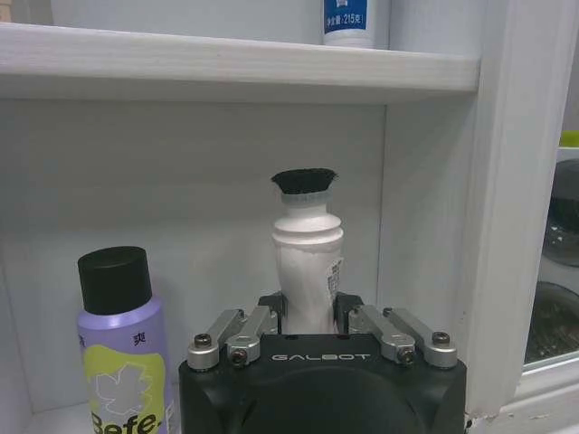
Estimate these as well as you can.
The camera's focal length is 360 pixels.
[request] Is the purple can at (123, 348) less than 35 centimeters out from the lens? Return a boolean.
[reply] true
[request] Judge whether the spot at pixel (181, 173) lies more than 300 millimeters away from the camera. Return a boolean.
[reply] false
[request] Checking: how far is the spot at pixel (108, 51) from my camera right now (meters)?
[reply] 0.132 meters
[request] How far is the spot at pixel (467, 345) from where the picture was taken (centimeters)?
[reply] 20.5 centimeters
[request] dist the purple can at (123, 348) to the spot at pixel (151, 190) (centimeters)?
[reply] 9.9 centimeters
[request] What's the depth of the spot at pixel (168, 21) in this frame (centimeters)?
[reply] 21.3 centimeters
